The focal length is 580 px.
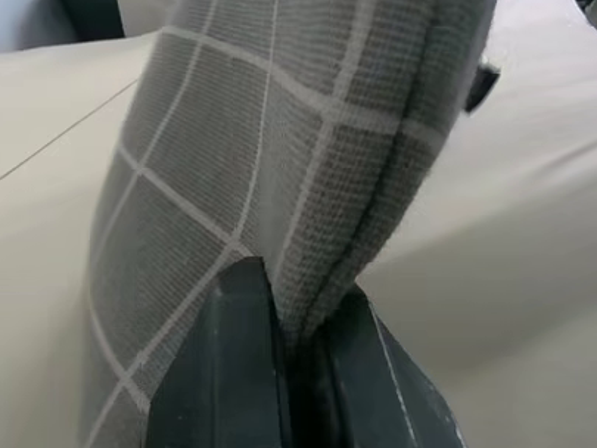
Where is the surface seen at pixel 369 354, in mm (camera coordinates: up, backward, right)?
(-15, -67, 8)

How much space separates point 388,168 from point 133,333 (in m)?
0.09

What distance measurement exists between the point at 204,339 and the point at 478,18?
0.154 ft

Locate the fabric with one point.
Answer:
(280, 136)

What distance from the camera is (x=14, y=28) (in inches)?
33.34

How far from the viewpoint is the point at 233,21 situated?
5.34 inches

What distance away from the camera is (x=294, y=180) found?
0.237 ft

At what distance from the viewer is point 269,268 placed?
7.5 centimetres

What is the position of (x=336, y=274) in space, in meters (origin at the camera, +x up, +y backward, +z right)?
(-0.006, -0.070, 0.004)

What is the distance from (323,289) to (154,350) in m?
0.06

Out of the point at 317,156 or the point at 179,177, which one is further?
the point at 179,177

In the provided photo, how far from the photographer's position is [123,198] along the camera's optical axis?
167mm

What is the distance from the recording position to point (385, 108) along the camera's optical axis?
6.6 centimetres

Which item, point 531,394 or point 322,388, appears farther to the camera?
point 531,394

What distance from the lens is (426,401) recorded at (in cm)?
6.5

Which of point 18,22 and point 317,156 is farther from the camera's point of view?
point 18,22

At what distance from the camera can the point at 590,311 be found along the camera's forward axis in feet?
0.66

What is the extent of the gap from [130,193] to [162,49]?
0.148ft
